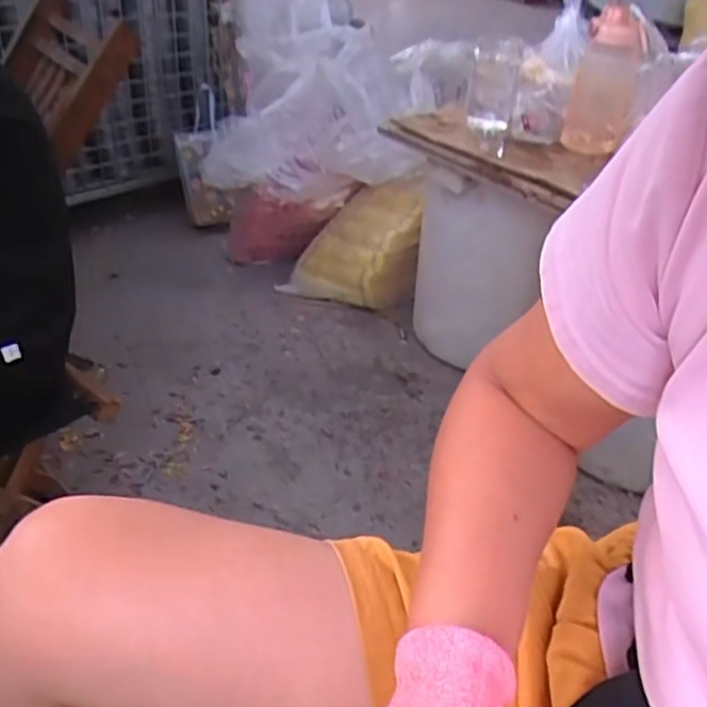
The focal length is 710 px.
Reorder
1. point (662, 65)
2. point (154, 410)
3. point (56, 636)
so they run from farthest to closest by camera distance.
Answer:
point (154, 410), point (662, 65), point (56, 636)

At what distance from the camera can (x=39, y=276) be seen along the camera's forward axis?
81.7cm

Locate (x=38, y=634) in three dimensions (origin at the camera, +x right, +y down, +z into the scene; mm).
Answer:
(-163, 145, 369)

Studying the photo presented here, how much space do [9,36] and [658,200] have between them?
155.1cm

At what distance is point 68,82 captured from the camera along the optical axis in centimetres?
122.6

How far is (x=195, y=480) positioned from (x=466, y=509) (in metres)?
0.90

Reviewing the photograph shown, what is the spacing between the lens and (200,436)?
1.26 m

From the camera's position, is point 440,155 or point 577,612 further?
point 440,155

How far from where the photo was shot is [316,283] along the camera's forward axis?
1557 mm

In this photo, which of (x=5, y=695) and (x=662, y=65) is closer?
(x=5, y=695)

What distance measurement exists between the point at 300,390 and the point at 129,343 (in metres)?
0.36

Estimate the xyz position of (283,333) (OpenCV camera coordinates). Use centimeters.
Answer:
(-14.6, -4.1, 149.0)

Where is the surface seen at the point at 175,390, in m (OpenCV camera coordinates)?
(-0.334, 0.069, 1.337)

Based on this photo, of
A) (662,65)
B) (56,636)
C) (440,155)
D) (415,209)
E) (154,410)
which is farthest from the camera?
(415,209)

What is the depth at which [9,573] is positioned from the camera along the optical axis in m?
0.38

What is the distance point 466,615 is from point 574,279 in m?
0.15

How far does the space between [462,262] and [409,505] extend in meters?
0.45

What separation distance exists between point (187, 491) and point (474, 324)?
24.23 inches

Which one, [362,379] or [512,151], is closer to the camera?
[512,151]

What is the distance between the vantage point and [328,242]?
1.52 metres

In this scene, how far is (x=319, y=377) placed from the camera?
1375mm

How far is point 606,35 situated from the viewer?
1.11 meters

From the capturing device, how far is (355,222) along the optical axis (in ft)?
4.85
